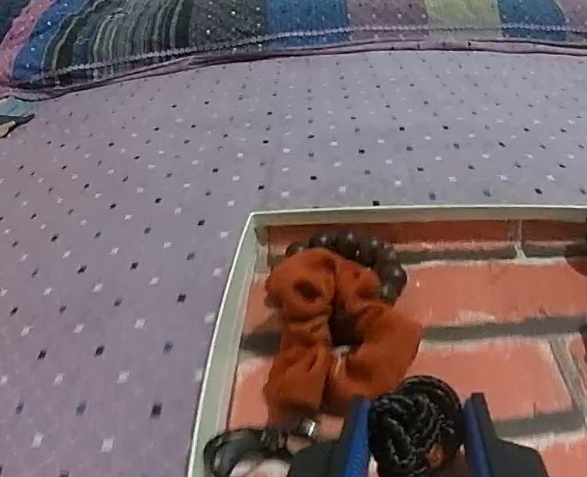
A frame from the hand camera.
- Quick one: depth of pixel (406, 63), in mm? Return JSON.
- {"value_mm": 807}
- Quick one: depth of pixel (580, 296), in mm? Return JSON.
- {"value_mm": 294}
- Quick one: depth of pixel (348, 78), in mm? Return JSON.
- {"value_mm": 747}
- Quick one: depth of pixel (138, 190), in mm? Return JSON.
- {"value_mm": 498}
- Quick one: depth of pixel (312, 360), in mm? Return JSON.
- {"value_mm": 245}
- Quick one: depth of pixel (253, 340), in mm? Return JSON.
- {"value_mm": 300}
